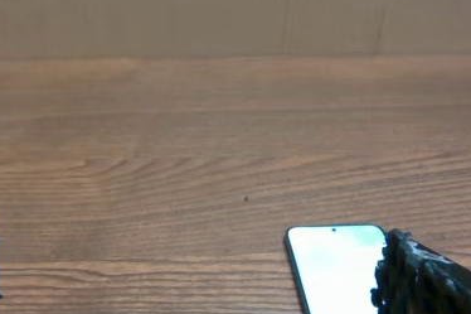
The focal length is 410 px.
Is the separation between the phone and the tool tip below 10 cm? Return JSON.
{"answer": false}
